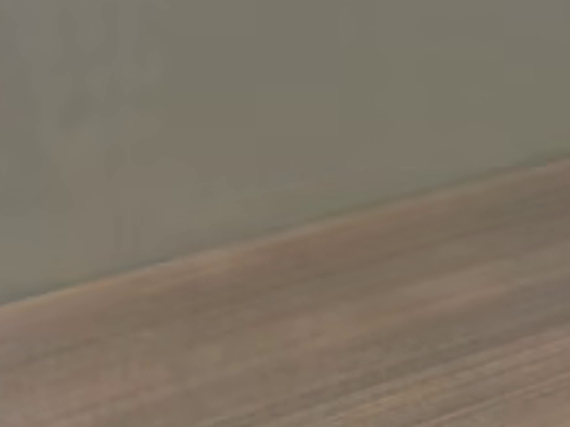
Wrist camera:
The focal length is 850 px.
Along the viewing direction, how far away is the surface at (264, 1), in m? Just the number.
0.593

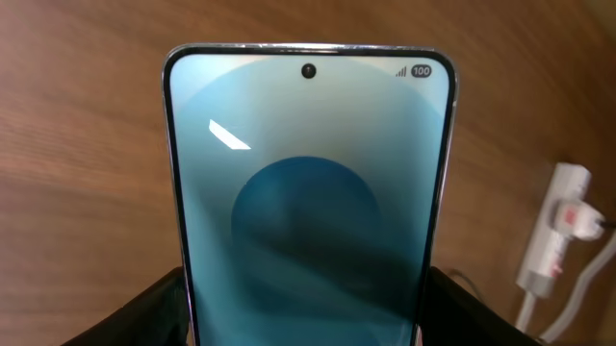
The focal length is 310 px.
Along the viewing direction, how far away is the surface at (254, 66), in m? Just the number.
0.073

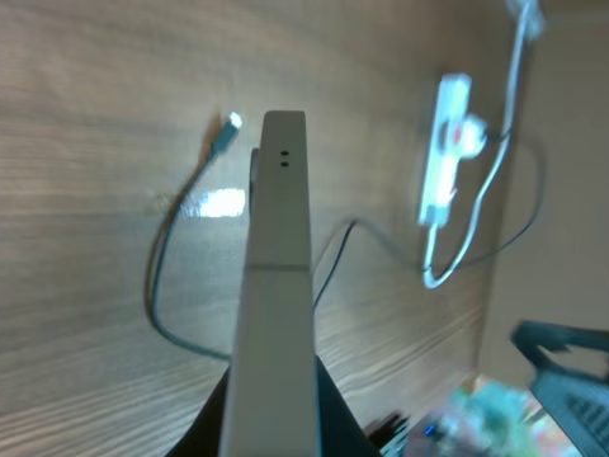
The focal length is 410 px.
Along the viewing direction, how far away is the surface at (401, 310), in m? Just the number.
0.613

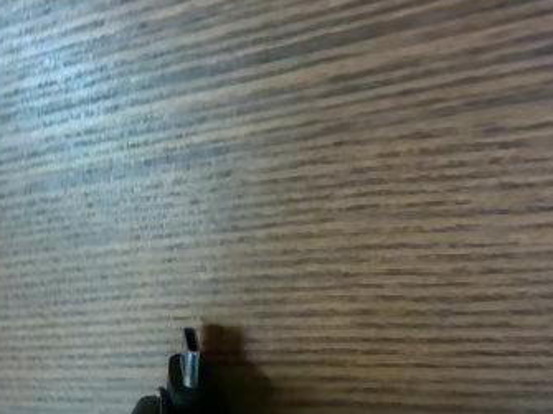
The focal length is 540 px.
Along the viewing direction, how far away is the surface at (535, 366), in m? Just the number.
0.084

